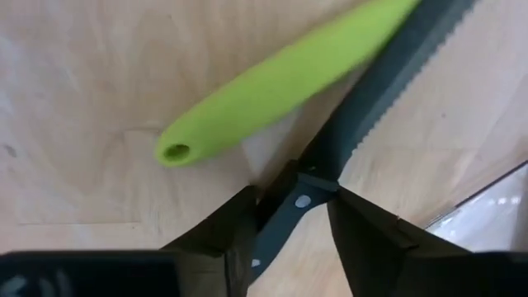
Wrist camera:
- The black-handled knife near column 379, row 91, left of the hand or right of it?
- The black-handled knife near column 379, row 91? right.
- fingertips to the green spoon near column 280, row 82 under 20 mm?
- No.
